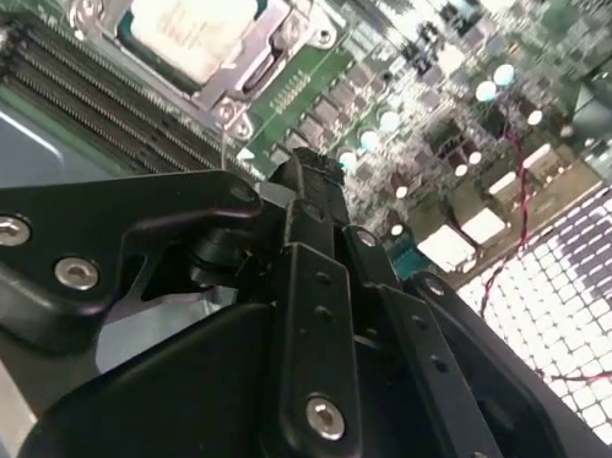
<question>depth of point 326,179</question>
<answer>14.7 cm.</answer>
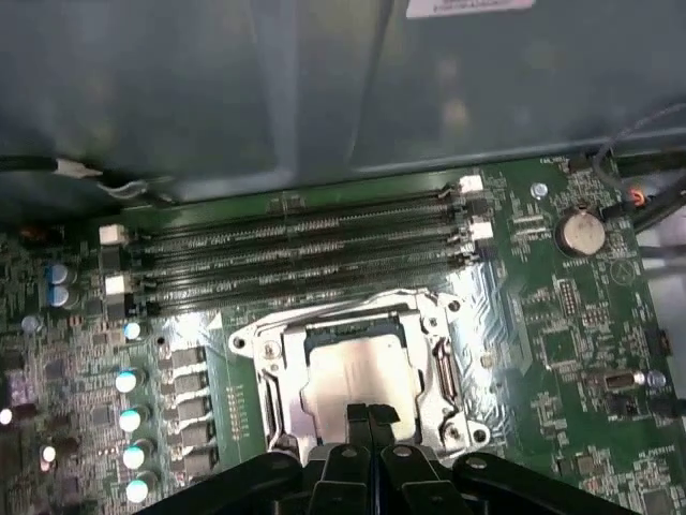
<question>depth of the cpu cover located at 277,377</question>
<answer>17.4 cm.</answer>
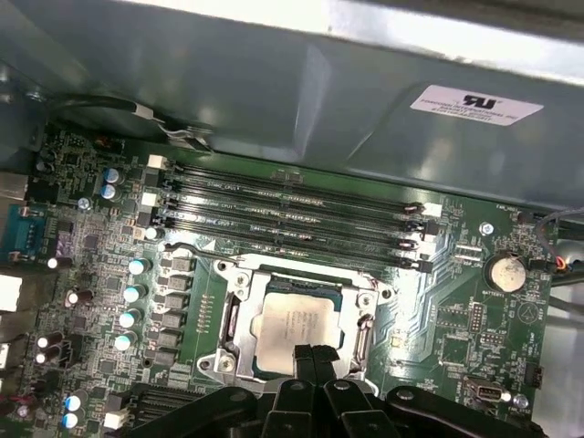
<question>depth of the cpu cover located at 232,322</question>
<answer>19.9 cm.</answer>
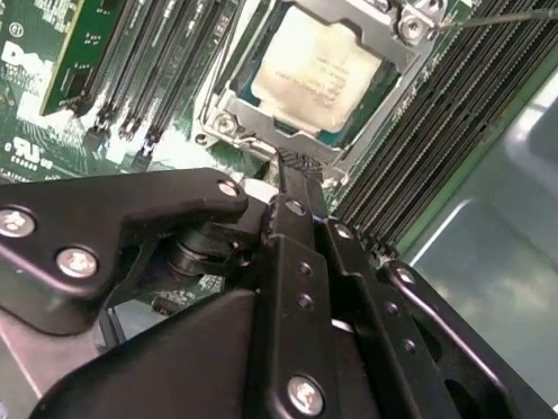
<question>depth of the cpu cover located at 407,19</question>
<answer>17.4 cm.</answer>
